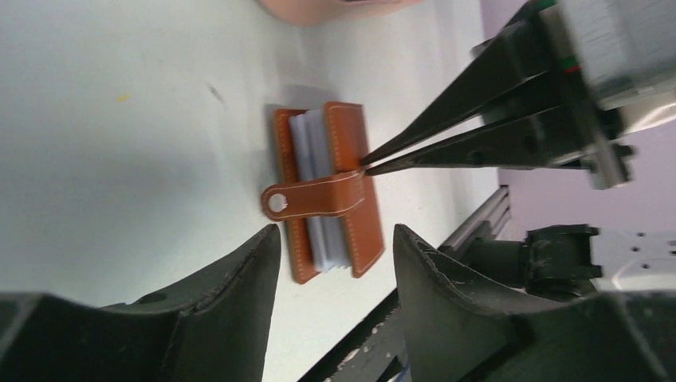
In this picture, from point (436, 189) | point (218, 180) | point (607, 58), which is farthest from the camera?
point (436, 189)

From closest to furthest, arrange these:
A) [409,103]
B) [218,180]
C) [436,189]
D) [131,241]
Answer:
[131,241], [218,180], [409,103], [436,189]

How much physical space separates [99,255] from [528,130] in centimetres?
17.0

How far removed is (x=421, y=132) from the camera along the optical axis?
0.183m

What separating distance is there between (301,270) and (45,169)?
129 millimetres

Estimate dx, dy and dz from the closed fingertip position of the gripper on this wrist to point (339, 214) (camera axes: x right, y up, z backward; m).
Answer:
(0.002, 0.006, -0.032)

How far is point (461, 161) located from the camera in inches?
6.75

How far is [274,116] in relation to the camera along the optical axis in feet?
0.632

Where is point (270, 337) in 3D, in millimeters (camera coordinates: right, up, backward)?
(-38, -80, -189)

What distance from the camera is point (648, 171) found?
1.947 ft

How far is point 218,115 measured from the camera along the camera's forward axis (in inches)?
6.59

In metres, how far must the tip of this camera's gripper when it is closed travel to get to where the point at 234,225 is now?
0.056

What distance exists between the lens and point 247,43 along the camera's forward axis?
184 millimetres

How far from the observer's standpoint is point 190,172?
154mm

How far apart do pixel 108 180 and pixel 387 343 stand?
0.790 feet

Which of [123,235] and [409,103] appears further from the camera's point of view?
[409,103]

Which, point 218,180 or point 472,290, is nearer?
point 472,290

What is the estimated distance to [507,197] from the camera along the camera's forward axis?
2.338ft

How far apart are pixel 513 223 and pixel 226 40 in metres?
0.731

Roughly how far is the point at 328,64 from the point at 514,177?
616 millimetres

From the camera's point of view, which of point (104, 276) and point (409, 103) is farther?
point (409, 103)

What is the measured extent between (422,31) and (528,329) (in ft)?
1.311

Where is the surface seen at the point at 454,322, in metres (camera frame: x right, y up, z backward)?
(0.024, -0.027, -0.071)

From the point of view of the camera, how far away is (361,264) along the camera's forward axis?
0.200 m

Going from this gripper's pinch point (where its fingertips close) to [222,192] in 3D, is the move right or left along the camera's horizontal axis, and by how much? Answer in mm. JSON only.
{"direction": "left", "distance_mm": 56}

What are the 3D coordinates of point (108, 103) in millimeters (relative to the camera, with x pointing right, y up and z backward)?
(-88, 34, -129)

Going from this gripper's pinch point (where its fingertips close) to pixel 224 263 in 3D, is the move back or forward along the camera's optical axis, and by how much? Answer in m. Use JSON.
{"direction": "back", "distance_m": 0.050}
